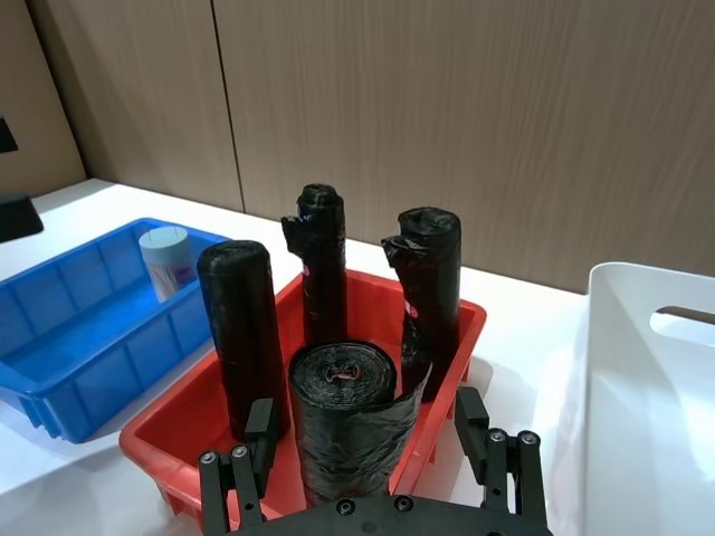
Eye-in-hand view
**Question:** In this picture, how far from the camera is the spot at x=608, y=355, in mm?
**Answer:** It's about 387 millimetres away.

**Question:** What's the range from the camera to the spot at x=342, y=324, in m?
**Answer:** It's about 0.422 metres away.

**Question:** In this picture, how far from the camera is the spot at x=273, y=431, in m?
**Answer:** Estimated at 0.149 metres.

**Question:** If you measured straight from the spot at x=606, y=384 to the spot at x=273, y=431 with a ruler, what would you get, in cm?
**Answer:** Approximately 35.4 centimetres.

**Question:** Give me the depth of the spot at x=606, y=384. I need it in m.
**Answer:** Estimated at 0.391 metres.

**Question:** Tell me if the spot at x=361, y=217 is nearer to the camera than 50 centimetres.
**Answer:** nope

